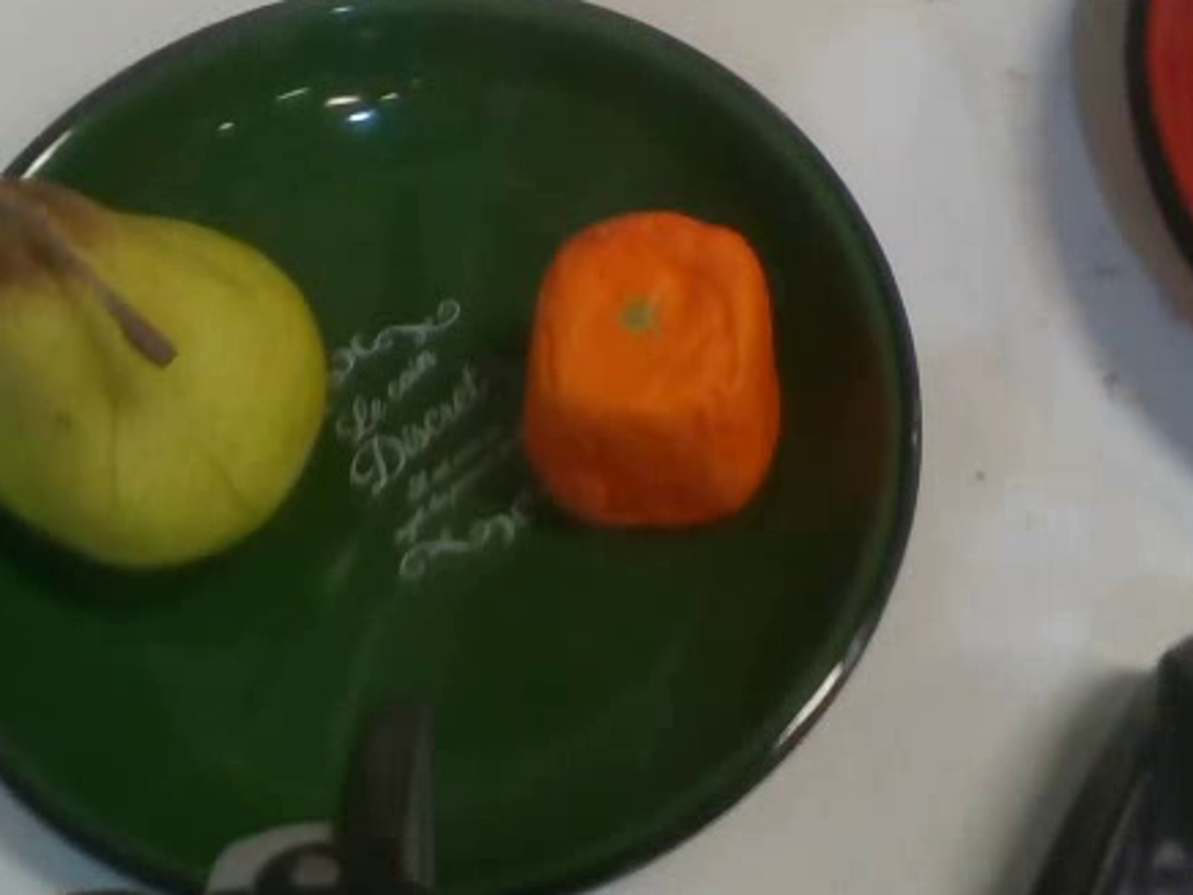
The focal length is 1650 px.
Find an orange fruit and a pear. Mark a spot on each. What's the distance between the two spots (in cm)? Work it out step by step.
Orange fruit: at (649, 368), depth ≈ 33.7 cm
Pear: at (121, 403), depth ≈ 32.1 cm
Gap in the image plane ≈ 10.4 cm
Depth gap = 33.7 - 32.1 = 1.6 cm
Total distance = √(gap in the image plane² + depth gap²) = √(10.4² + 1.6²) = 10.5 cm
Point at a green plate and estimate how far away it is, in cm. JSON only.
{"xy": [209, 718], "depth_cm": 36.2}
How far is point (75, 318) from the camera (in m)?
0.310
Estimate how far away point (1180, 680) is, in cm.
31.9
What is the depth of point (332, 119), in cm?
41.1
